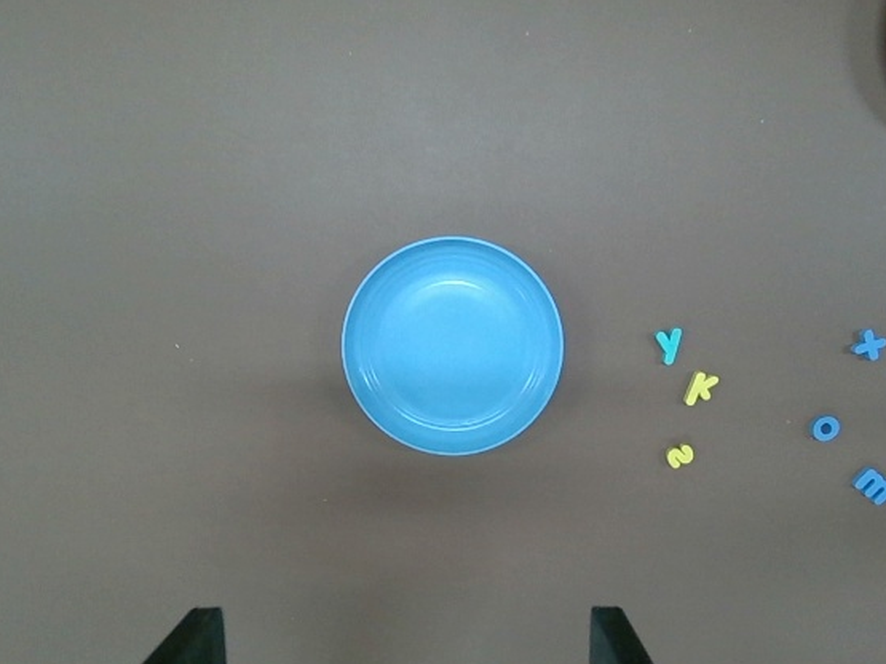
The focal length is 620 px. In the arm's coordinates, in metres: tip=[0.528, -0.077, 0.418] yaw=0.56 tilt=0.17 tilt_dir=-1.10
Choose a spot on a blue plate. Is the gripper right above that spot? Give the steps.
Blue plate: pixel (454, 345)
Going straight down, the gripper lands at: (444, 339)
Offset right in the image ≈ 0.008 m
Offset up in the image ≈ -0.005 m
Image right, in the arm's axes = (cos(yaw), sin(yaw)) = (cos(0.56), sin(0.56)) = (0.847, 0.531)
Image up, in the arm's axes = (-sin(yaw), cos(yaw)) = (-0.531, 0.847)
Move = offset right · image right + offset up · image up = 0.008 · (0.847, 0.531) + (-0.005) · (-0.531, 0.847) = (0.009, 0.000) m
Target = tip + move = (0.528, -0.077) + (0.009, 0.000) = (0.537, -0.077) m
Distance to move = √(0.009² + 0.000²) = 0.009 m
Lined up (within 0.02 m)? 0.009 < 0.02, so yes
